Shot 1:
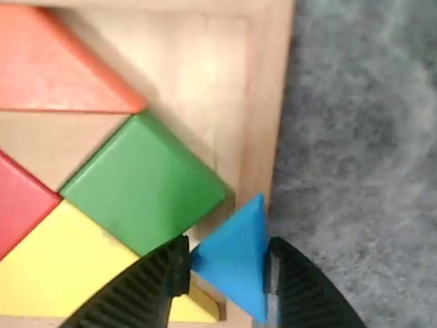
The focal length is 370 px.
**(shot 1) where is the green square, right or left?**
left

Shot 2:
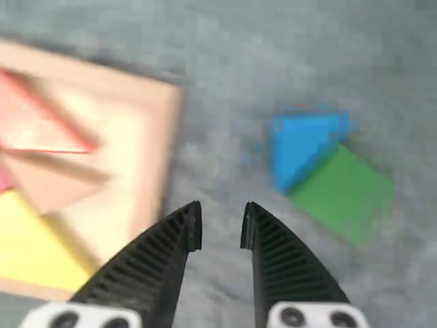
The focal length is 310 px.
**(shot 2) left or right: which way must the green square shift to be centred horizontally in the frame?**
left

